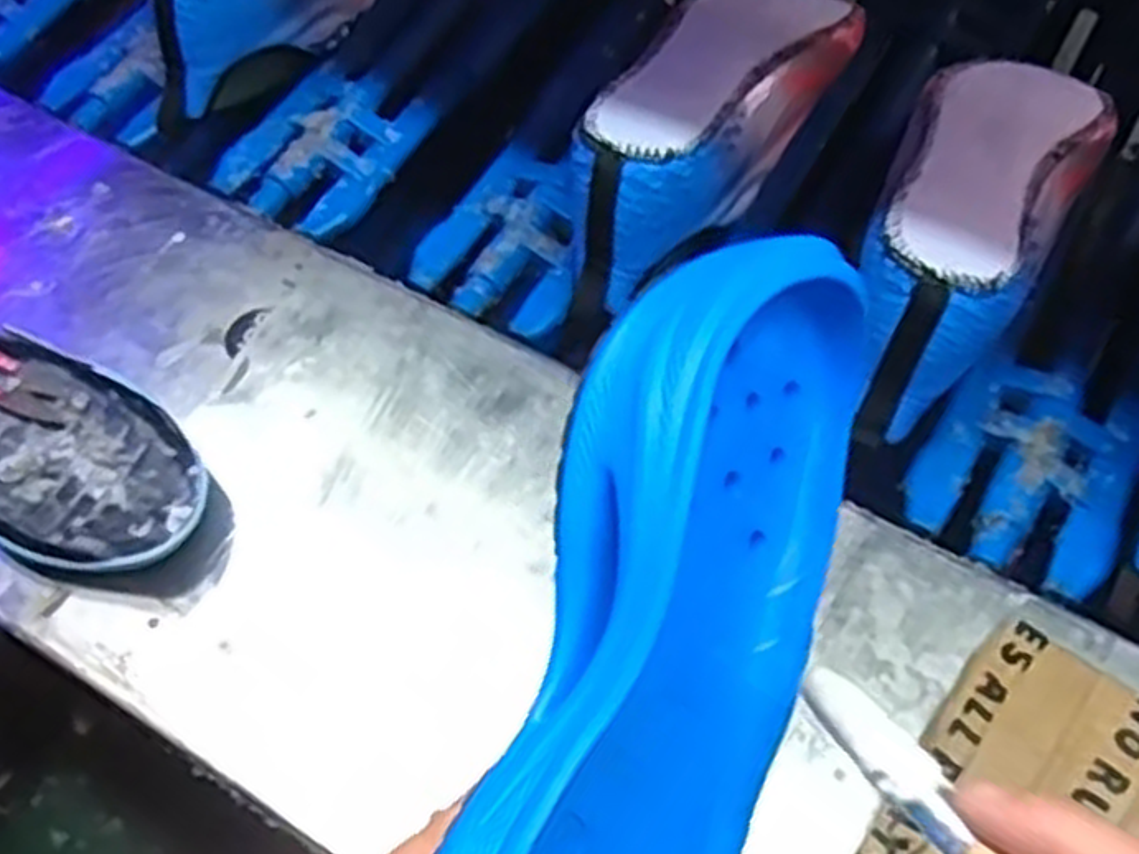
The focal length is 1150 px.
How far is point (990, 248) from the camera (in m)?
0.513
